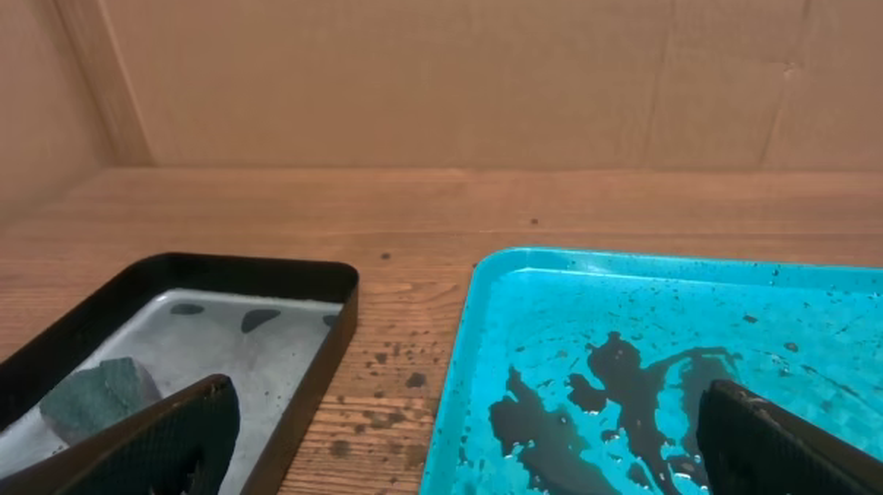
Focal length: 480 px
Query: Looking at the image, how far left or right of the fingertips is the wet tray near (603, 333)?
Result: Right: 10 cm
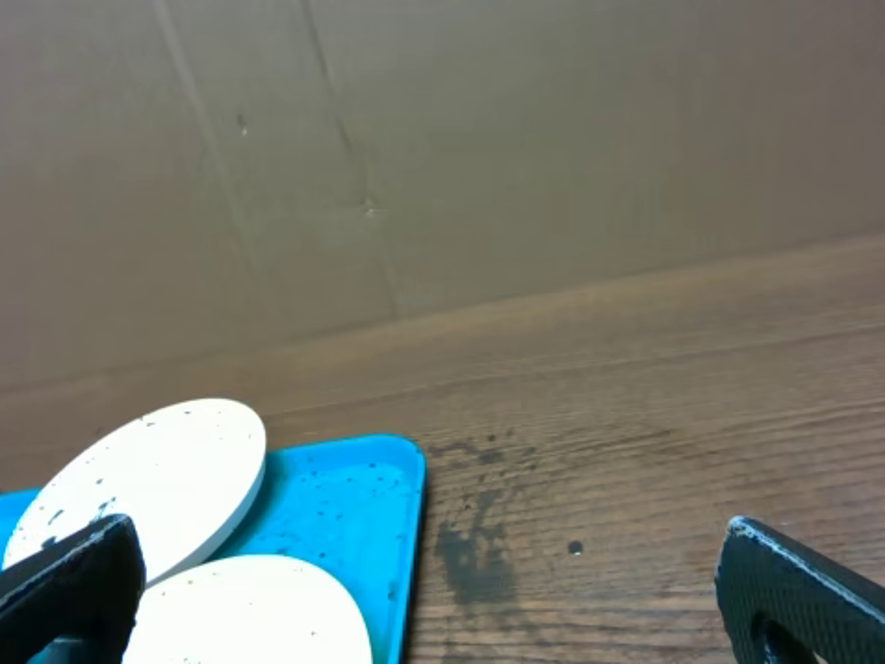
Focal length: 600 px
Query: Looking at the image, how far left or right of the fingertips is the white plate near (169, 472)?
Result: Left: 20 cm
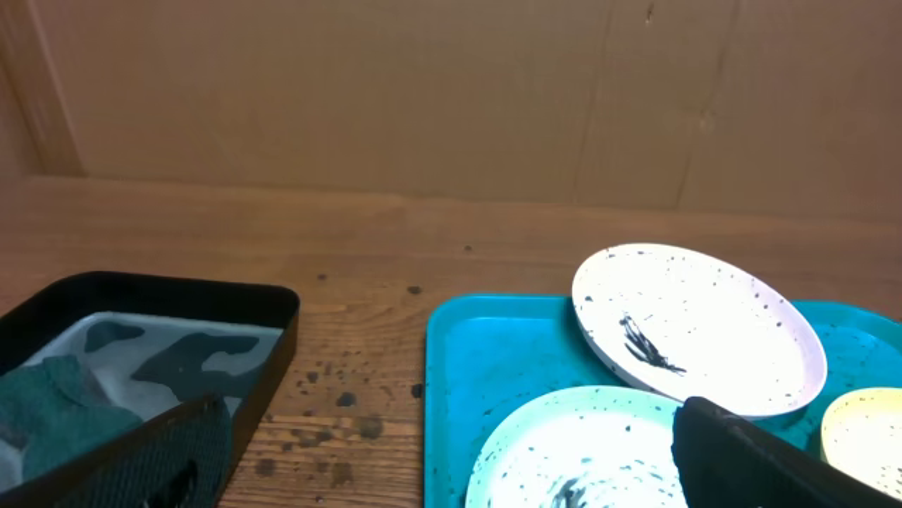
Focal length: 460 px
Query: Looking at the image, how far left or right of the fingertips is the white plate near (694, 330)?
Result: Right: 20 cm
